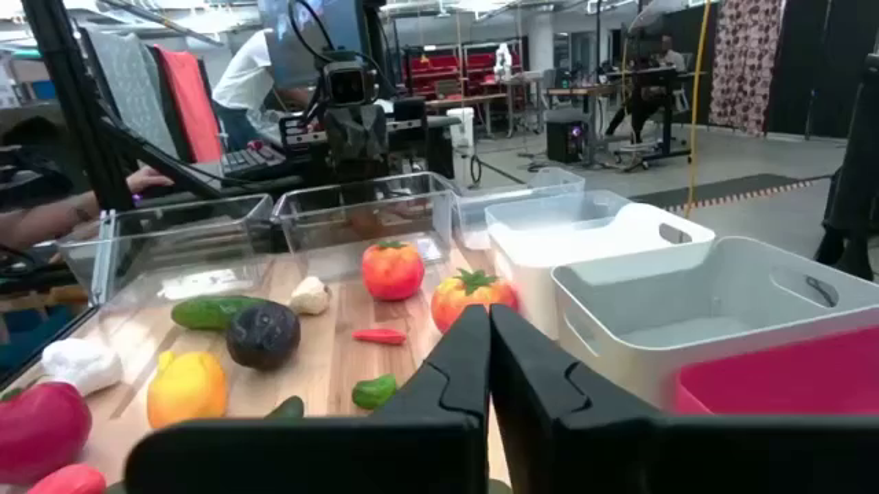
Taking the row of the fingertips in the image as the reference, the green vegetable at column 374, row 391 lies below it.
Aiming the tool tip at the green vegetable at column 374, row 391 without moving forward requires 0.07 metres left and 0.17 metres down.
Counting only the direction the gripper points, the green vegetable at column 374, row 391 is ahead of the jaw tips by 0.19 metres.
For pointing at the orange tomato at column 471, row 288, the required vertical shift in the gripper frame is down.
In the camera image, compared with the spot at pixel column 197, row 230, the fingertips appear lower.
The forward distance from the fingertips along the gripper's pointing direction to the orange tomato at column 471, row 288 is 0.26 metres.
